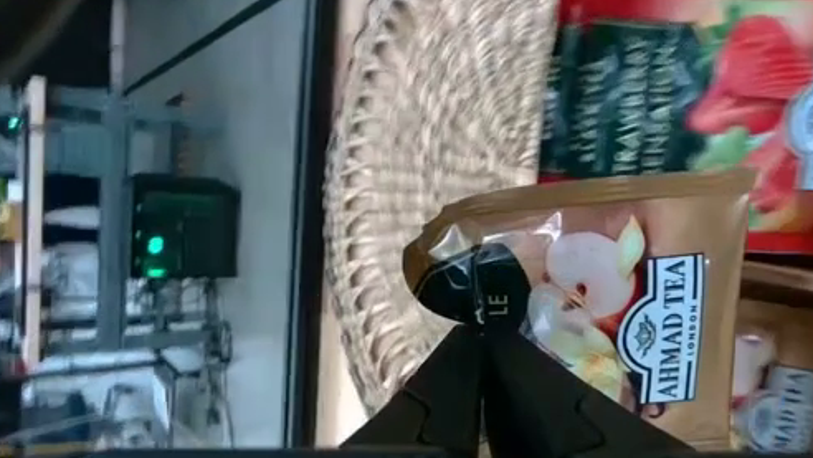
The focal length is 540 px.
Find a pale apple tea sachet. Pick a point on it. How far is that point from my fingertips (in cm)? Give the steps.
Where the fingertips would meet: pixel (483, 348), depth ~ 11.0 cm
Pale apple tea sachet: pixel (590, 263), depth ~ 10.3 cm
Ahead = object depth - fingertip depth = 10.3 - 11.0 = -0.7 cm
Right of the fingertips ~ 2.0 cm
Down from the fingertips ~ -1.7 cm
Distance = sqrt(ahead**2 + right**2 + down**2) = sqrt((-0.7)**2 + 2.0**2 + (-1.7)**2) = 2.7 cm
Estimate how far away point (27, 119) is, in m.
2.18
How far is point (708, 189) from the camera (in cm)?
10.4
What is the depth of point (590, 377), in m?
0.11
